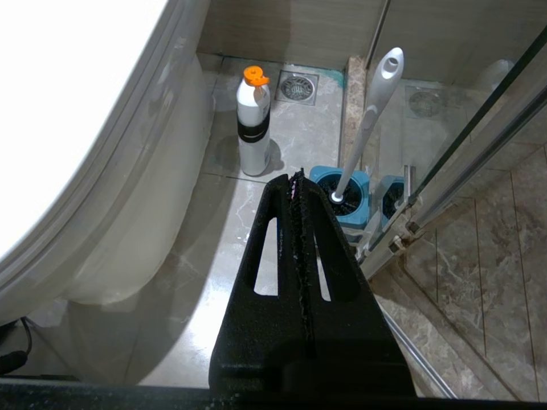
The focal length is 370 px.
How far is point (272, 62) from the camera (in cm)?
94.1
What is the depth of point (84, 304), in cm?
69.7
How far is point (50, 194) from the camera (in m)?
0.295
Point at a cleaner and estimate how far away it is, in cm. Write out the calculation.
Location: (253, 128)
Edges: (237, 121), (270, 121)
Size in the image = 270 - 237 = 33 px
Real size ≈ 5.9 cm
Distance from the camera = focal length · real size / size in the image = 370 · 5.9 / 33 = 66.2 cm
